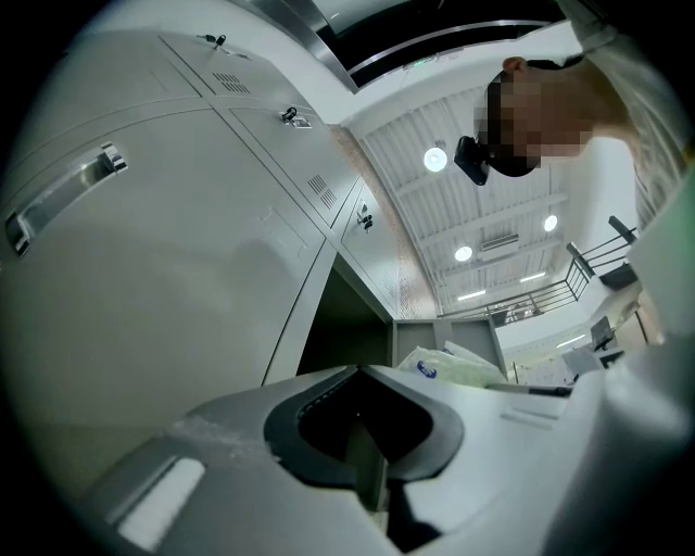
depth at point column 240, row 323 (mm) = 113
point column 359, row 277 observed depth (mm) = 303
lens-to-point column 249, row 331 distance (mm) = 116
